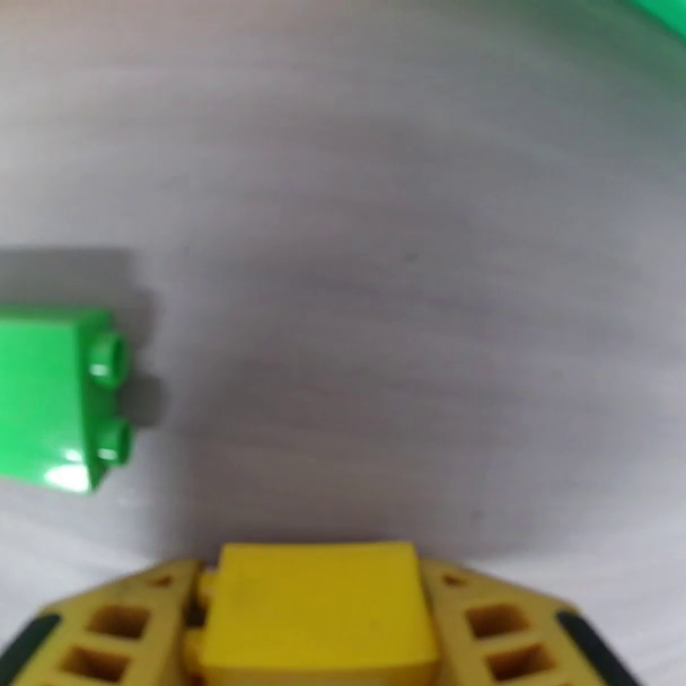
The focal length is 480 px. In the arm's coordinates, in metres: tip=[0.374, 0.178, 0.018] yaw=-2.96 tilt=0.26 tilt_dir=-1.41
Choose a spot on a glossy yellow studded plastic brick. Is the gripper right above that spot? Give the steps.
Glossy yellow studded plastic brick: at (316, 599)
Where the gripper would land: (322, 560)
Offset right in the picture ≈ -0.002 m
Offset up in the picture ≈ 0.011 m (measured parallel to the ground, though from here the point appears below the landing spot)
Picture right, in the arm's axes = (cos(yaw), sin(yaw)) = (cos(-2.96), sin(-2.96)) = (-0.984, -0.181)
Picture up, in the arm's axes = (-sin(yaw), cos(yaw)) = (0.181, -0.984)
Move = offset right · picture right + offset up · picture up = -0.002 · (-0.984, -0.181) + 0.011 · (0.181, -0.984) = (0.004, -0.010) m
New position = tip + move = (0.374, 0.178) + (0.004, -0.010) = (0.378, 0.168) m
Distance to move = √(0.004² + (-0.010)²) = 0.011 m
Lined up (within 0.02 m)? 0.011 < 0.02, so yes
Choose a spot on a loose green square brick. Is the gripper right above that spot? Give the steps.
Loose green square brick: at (23, 395)
Where the gripper would land: (322, 560)
Offset right in the picture ≈ -0.053 m
Offset up in the picture ≈ 0.044 m
Picture right, in the arm's axes = (cos(yaw), sin(yaw)) = (cos(-2.96), sin(-2.96)) = (-0.984, -0.181)
Picture up, in the arm's axes = (-sin(yaw), cos(yaw)) = (0.181, -0.984)
Move = offset right · picture right + offset up · picture up = -0.053 · (-0.984, -0.181) + 0.044 · (0.181, -0.984) = (0.060, -0.034) m
New position = tip + move = (0.374, 0.178) + (0.060, -0.034) = (0.434, 0.144) m
Distance to move = √(0.060² + (-0.034)²) = 0.069 m
Lined up (within 0.02 m)? 0.069 ≥ 0.02, so no
